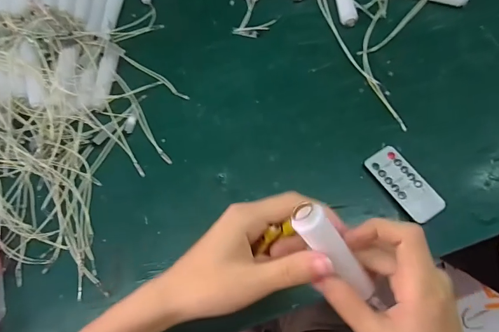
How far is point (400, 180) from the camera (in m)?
0.37
